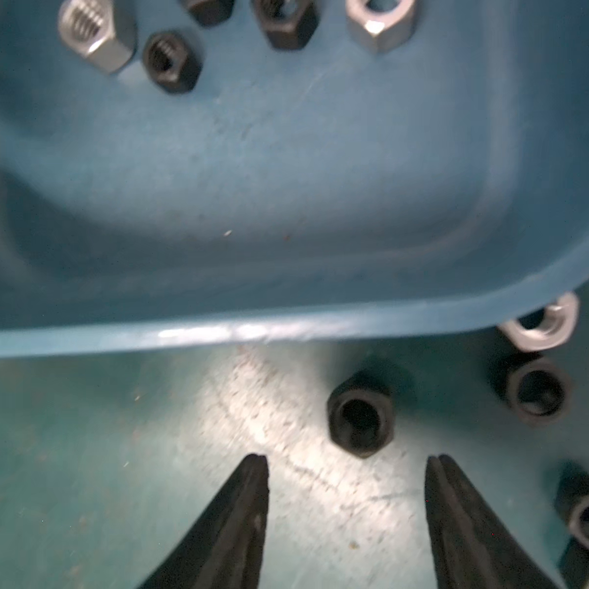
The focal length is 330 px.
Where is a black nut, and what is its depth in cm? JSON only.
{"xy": [288, 19], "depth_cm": 12.1}
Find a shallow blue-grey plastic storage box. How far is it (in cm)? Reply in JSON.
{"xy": [353, 193], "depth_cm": 12.9}
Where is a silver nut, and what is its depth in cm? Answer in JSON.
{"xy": [95, 23], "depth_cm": 13.2}
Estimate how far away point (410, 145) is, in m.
0.126
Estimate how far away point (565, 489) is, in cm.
12.1
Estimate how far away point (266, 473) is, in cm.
9.6
